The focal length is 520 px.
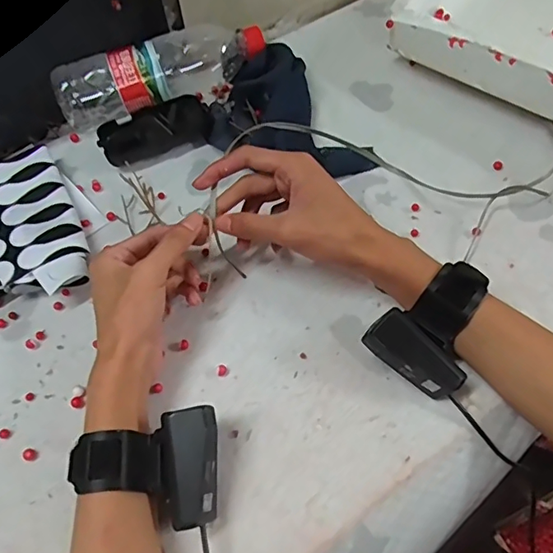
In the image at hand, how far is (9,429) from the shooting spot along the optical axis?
38.4 centimetres

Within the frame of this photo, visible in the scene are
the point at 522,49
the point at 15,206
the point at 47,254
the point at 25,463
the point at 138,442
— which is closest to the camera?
the point at 138,442

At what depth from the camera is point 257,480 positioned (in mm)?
358

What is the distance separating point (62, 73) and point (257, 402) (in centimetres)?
37.4

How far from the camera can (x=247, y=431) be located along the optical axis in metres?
0.376

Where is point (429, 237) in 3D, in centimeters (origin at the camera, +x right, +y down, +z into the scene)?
(13.5, -3.5, 46.1)

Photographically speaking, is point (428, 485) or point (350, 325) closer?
point (428, 485)

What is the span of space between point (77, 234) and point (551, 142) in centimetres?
44.7

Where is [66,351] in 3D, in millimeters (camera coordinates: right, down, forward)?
(-168, 60, 417)

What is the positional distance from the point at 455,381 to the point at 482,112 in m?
0.304

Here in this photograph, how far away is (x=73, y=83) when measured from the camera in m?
0.511

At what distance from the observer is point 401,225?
1.534 ft

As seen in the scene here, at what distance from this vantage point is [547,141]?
49.9cm

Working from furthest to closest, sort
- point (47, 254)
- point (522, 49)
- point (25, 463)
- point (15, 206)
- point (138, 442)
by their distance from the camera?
point (522, 49) → point (15, 206) → point (47, 254) → point (25, 463) → point (138, 442)

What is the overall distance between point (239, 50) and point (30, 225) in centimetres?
27.6

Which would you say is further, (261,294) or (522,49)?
(522,49)

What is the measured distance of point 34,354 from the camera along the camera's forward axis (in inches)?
16.33

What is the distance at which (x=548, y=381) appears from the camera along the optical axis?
1.118ft

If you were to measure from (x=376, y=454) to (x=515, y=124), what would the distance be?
352 mm

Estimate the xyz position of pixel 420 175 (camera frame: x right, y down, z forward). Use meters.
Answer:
(0.138, -0.097, 0.500)

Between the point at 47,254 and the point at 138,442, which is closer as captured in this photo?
the point at 138,442

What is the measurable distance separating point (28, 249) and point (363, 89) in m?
0.377

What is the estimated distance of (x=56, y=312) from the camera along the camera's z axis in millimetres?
435
